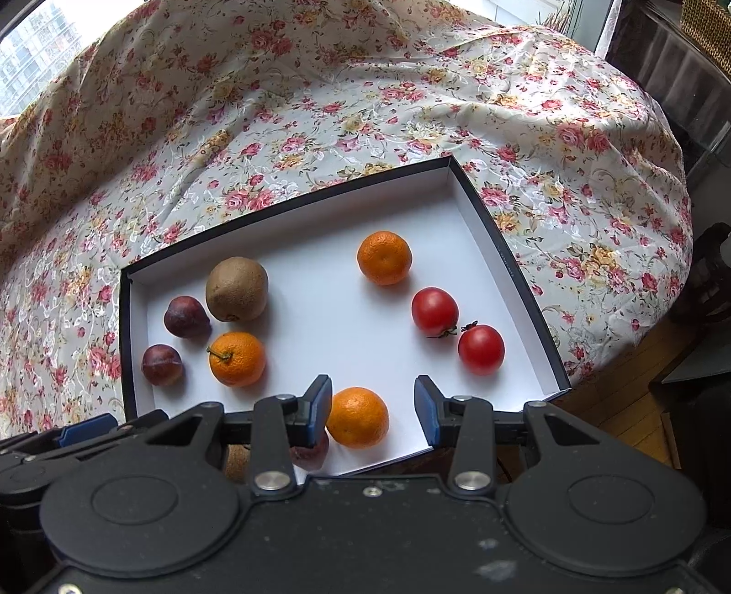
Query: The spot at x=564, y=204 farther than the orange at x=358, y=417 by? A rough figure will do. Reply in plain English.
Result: About 10 centimeters.
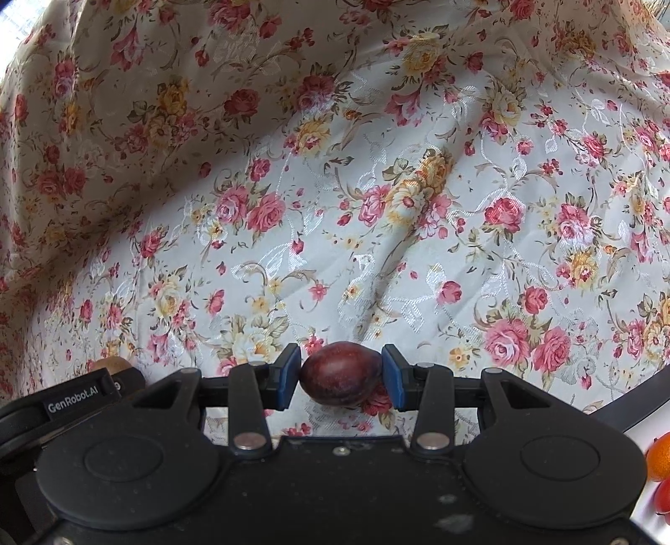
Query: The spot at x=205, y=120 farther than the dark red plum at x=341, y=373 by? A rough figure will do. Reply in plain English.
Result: About 6 centimeters.
